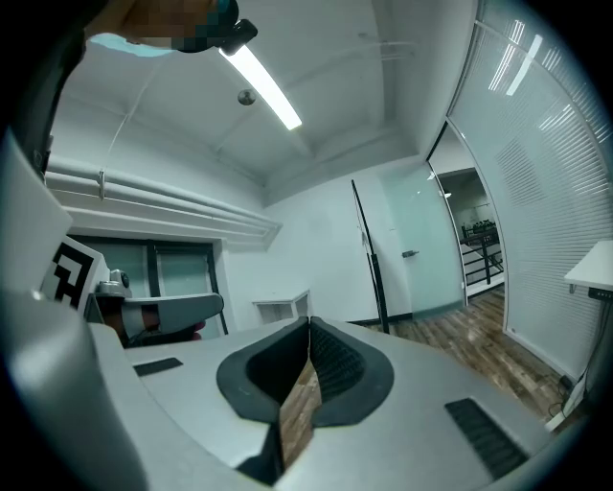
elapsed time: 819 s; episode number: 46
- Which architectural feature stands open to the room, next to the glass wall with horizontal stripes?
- A glass door.
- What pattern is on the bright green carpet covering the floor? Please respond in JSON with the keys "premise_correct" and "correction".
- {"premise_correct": false, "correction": "The floor is not covered with bright green carpet; it has a brown wood-look surface."}
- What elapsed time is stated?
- 819 s
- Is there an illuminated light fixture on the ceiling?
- Yes, there is.
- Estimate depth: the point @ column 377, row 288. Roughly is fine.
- Approximately 0.9 m.
